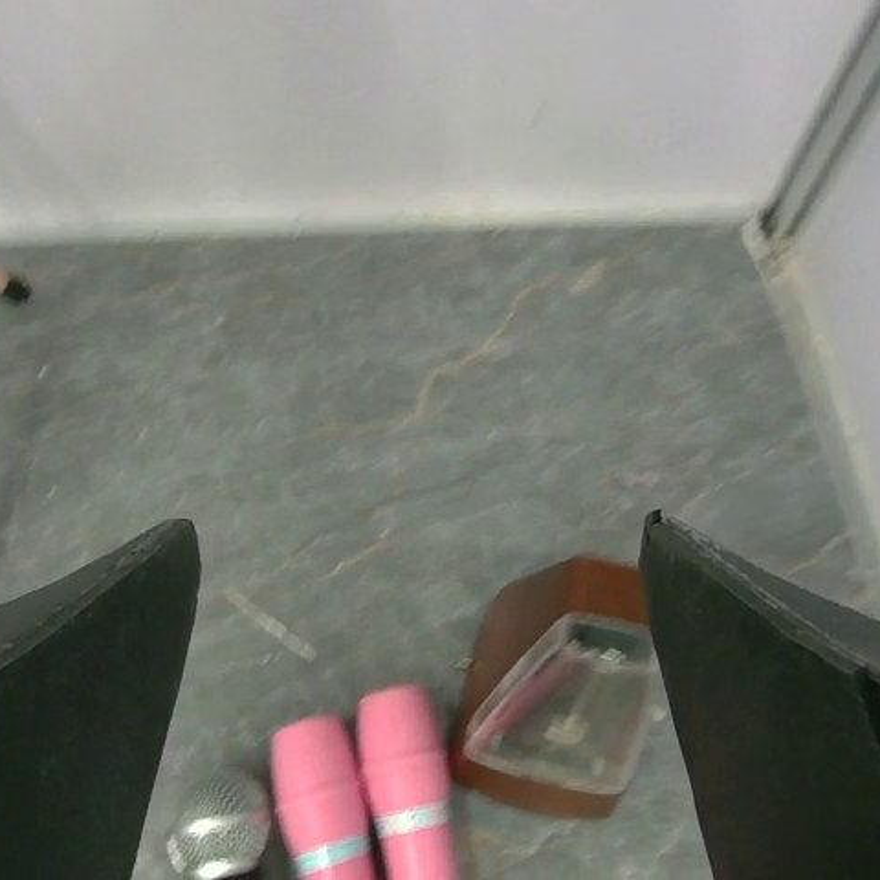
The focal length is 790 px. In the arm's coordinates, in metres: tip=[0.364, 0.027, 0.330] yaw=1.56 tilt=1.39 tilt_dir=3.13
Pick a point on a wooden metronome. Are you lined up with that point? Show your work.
Wooden metronome: pixel (563, 660)
Going straight down, the gripper lands at: (427, 751)
Offset right in the picture ≈ 0.050 m
Offset up in the picture ≈ 0.011 m
Picture right, in the arm's axes = (cos(yaw), sin(yaw)) = (cos(1.56), sin(1.56)) = (0.011, 1.000)
Picture up, in the arm's axes = (-sin(yaw), cos(yaw)) = (-1.000, 0.011)
Move = offset right × picture right + offset up × picture up = 0.050 × (0.011, 1.000) + 0.011 × (-1.000, 0.011) = (-0.010, 0.050) m
Target = tip + move = (0.364, 0.027) + (-0.010, 0.050) = (0.354, 0.077) m
Distance to move = √((-0.010)² + 0.050²) = 0.051 m
Lined up (within 0.02 m)? 0.051 ≥ 0.02, so no
